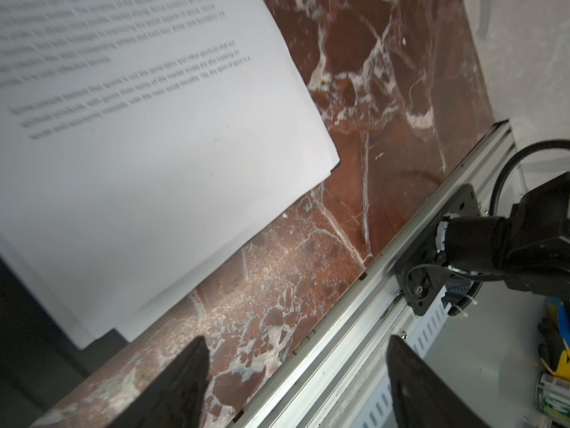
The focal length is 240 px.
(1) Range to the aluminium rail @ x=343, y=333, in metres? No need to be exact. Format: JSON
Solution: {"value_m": 0.23}
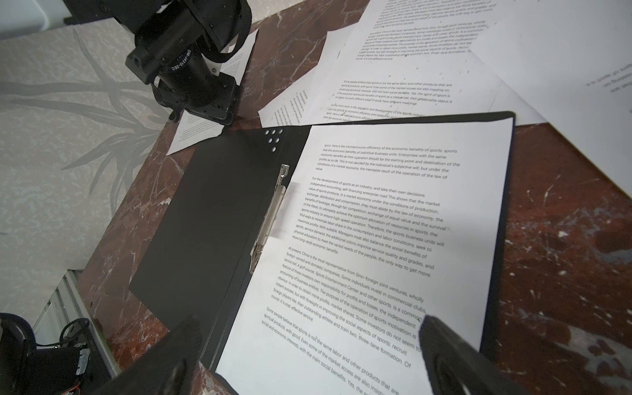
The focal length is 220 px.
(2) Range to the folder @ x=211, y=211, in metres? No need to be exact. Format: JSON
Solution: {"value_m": 0.35}
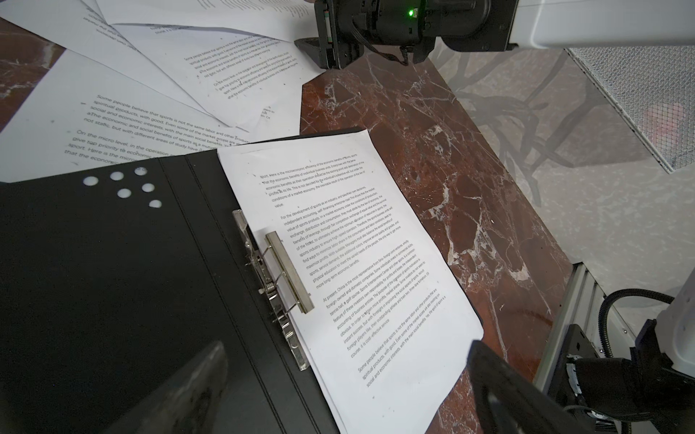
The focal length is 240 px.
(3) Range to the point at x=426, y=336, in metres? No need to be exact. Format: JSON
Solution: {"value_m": 0.27}
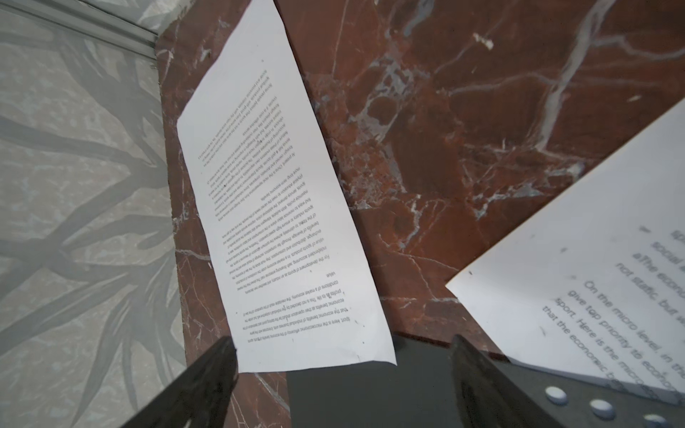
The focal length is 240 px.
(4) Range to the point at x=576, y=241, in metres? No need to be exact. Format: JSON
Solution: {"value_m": 0.10}
